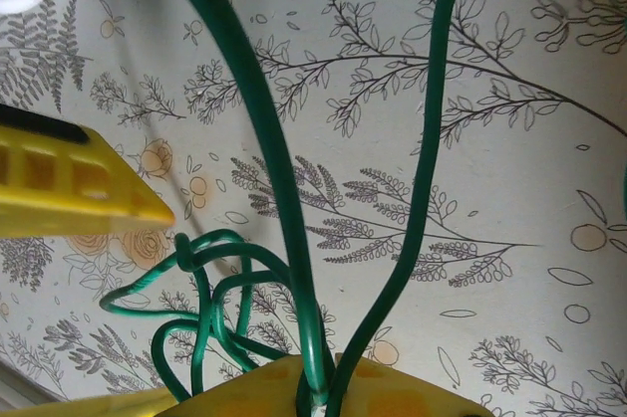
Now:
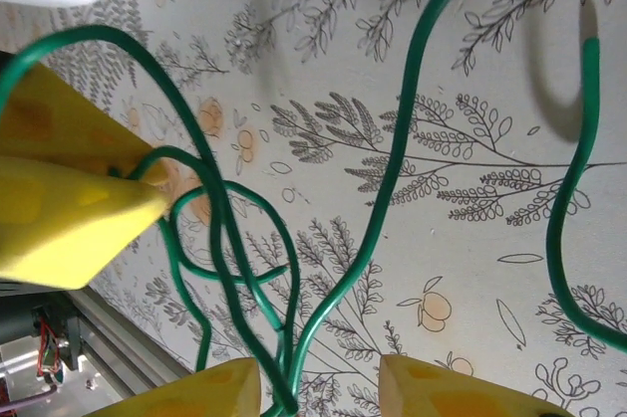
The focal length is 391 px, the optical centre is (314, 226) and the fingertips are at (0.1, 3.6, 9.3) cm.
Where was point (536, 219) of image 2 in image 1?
[472, 282]
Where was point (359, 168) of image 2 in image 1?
[320, 227]
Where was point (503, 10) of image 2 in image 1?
[454, 118]
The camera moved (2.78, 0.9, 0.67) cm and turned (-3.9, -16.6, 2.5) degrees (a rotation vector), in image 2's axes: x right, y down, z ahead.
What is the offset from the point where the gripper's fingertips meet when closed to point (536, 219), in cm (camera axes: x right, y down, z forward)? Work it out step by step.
Same point in image 1: (472, 282)
Lens distortion: small
Corrected for the turn = (472, 282) rotated by (3.9, 16.6, -2.5) degrees = (626, 252)
Disparity in x = 626 - 536 = 90 px
Pixels from centre = 626 - 314 = 312 px
Depth = (focal length * move right - pixels from centre * move ahead) / disparity = (391 * 2.78 - 312 * 0.67) / 90 = (1086.98 - 209.04) / 90 = 877.94 / 90 = 9.8 cm
Right of the camera = (x - centre x) * depth / focal length = (536 - 314) * 9.8 / 391 = 5.6 cm
Down from the camera = (y - centre y) * depth / focal length = (219 - 226) * 9.8 / 391 = -0.2 cm
From the fingertips = (right, down, depth) - fingertips = (5.6, -0.2, 9.8) - (0.1, 3.6, 9.3) = (5.5, -3.8, 0.5) cm
If I closed now, would that point be between the fingertips? no
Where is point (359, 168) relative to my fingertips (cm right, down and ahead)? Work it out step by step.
Same point in image 1: (320, 227)
Lens distortion: small
Corrected for the turn = (320, 227) rotated by (3.9, 16.6, -2.5) degrees = (437, 197)
Disparity in x = 437 - 359 = 78 px
Pixels from centre = 437 - 314 = 123 px
Depth = (focal length * move right - pixels from centre * move ahead) / disparity = (391 * 2.78 - 123 * 0.67) / 78 = (1086.98 - 82.41) / 78 = 1004.57 / 78 = 12.9 cm
Right of the camera = (x - centre x) * depth / focal length = (359 - 314) * 12.9 / 391 = 1.5 cm
Down from the camera = (y - centre y) * depth / focal length = (168 - 226) * 12.9 / 391 = -1.9 cm
From the fingertips = (right, down, depth) - fingertips = (1.5, -1.9, 12.9) - (0.1, 3.6, 9.3) = (1.4, -5.5, 3.6) cm
If I closed now, would that point be between the fingertips? no
